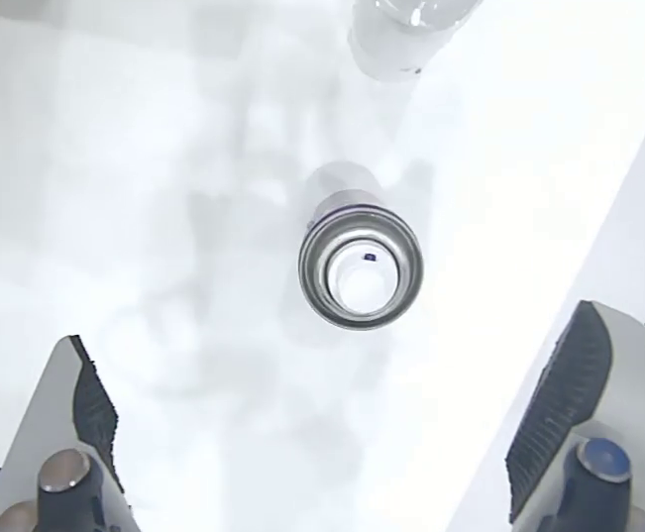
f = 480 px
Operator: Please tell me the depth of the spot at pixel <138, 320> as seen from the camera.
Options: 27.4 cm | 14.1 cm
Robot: 27.4 cm
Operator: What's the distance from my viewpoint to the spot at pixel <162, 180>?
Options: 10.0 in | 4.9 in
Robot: 10.0 in
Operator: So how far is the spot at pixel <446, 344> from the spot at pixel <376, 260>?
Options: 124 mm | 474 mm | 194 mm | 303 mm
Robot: 124 mm
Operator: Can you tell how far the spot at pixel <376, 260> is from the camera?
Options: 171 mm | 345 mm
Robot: 171 mm
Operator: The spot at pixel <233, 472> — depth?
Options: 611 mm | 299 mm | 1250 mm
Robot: 299 mm
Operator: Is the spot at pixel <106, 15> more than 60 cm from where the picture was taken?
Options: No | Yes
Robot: No
